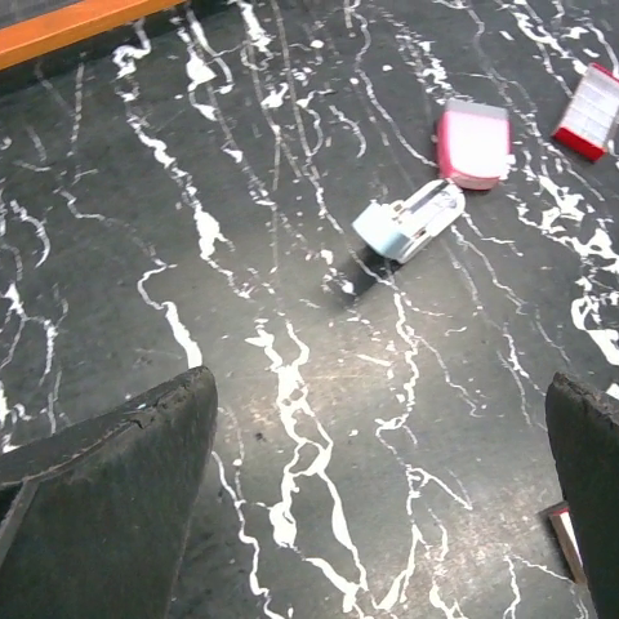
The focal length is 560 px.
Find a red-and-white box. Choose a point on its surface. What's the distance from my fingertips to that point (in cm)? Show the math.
Where the fingertips would meet: pixel (379, 381), depth ≈ 14.9 cm
Red-and-white box: pixel (601, 96), depth ≈ 40.2 cm
Forward = object depth − fingertip depth = 40.2 − 14.9 = 25.3 cm
Right of the fingertips ≈ 15.7 cm
Down from the fingertips ≈ -17.6 cm
Total distance = √(forward² + right² + down²) = √(25.3² + 15.7² + (-17.6)²) = 34.6 cm
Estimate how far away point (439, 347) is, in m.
0.322
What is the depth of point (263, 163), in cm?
33.4
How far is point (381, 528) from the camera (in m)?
0.285
